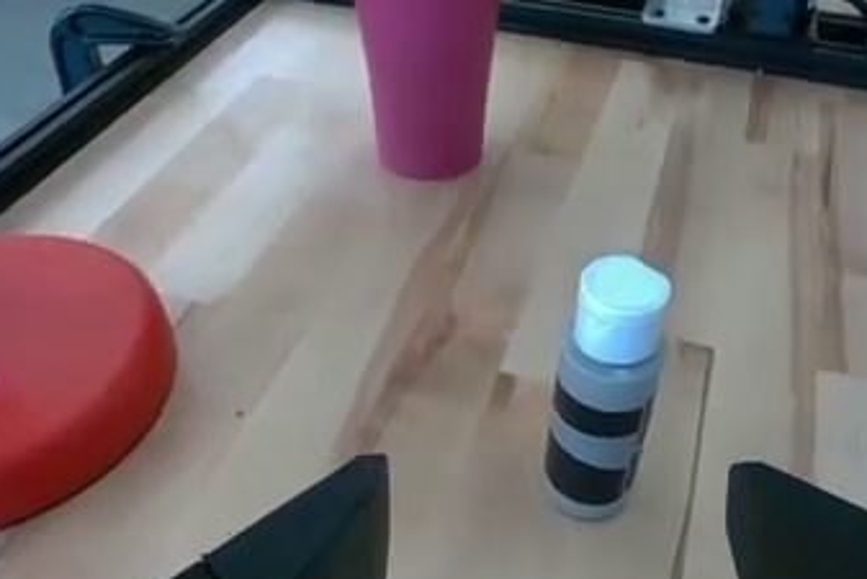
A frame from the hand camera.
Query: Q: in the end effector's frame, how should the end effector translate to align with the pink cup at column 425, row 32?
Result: left: 4.0 centimetres, up: 6.1 centimetres
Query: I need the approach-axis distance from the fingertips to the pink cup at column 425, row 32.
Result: about 33.2 centimetres
